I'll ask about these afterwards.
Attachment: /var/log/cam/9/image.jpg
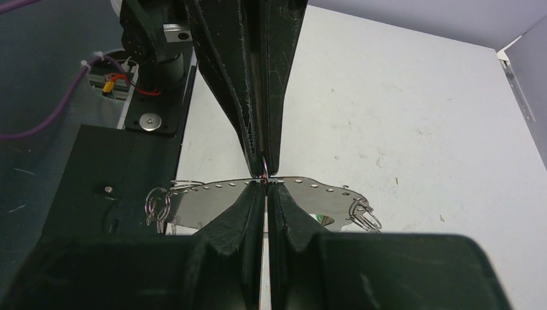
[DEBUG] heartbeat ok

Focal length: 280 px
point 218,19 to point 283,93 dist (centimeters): 4.1
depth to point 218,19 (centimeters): 10.9
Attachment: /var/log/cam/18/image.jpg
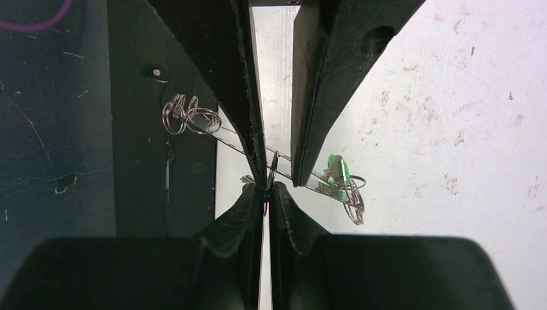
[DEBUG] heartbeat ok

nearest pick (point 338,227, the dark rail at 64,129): dark rail at 64,129
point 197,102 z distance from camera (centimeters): 36.0
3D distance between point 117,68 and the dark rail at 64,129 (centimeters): 10.5
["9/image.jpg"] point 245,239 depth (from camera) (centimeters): 8.0
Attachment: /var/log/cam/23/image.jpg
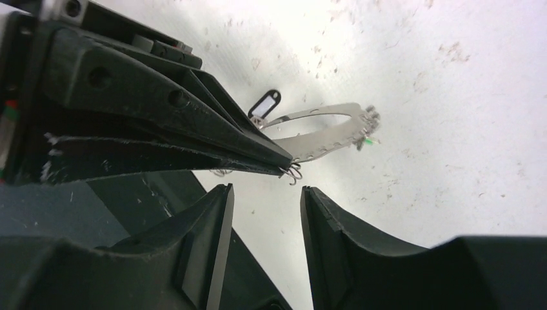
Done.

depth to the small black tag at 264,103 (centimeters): 34.5
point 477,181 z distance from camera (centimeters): 36.6
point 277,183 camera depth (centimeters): 37.5
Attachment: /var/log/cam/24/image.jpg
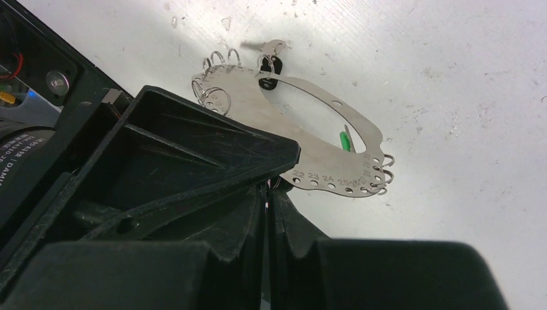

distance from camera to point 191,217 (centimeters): 12.4
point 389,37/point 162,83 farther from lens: point 162,83
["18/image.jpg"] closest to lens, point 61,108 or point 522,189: point 61,108
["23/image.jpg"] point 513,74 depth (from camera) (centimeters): 32.8
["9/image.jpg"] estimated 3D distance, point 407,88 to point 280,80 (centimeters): 53.2
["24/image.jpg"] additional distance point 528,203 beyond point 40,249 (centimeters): 23.9
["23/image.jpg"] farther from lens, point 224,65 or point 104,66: point 224,65
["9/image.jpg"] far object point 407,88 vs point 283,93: point 407,88
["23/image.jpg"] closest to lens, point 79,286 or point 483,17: point 79,286
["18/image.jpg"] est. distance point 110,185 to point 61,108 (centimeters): 11.2
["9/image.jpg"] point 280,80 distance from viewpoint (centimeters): 12.4
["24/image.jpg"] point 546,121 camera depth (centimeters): 29.5
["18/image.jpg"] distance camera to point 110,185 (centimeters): 36.9
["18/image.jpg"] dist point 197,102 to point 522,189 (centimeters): 51.2
